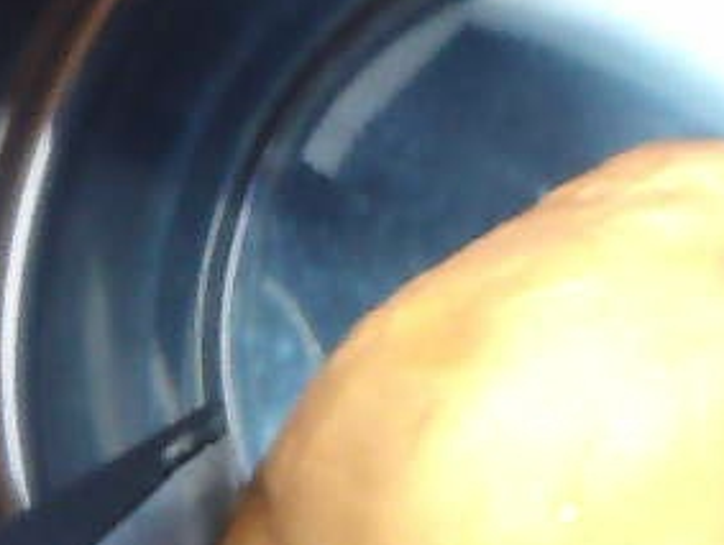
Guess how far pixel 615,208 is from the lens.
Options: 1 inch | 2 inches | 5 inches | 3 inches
5 inches
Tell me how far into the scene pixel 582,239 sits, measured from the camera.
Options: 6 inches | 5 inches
5 inches
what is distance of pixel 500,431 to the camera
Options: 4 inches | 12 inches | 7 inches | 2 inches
4 inches
